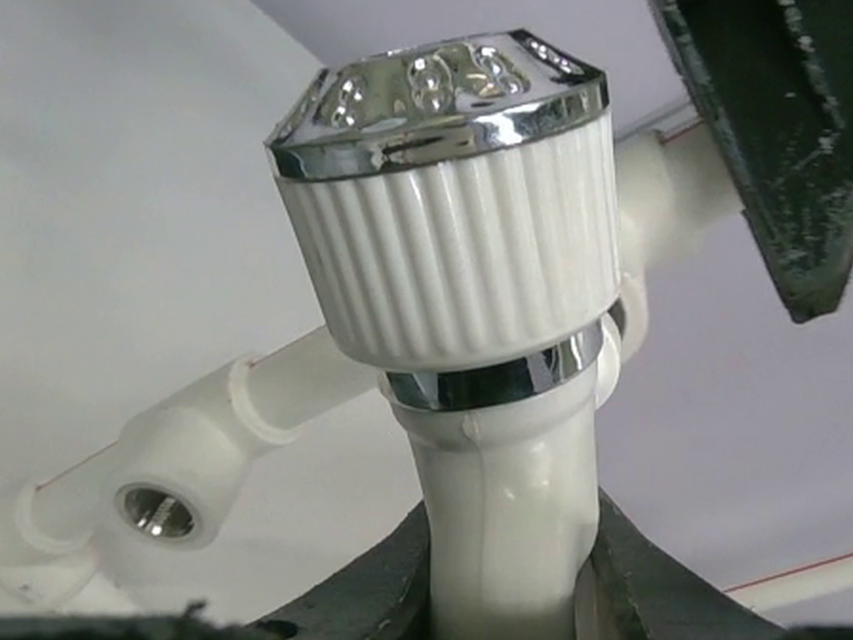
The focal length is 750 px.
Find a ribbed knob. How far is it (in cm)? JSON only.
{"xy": [444, 172], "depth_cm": 7.9}
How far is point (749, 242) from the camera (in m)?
0.896
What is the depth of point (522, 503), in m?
0.098
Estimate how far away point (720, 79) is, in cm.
16.2
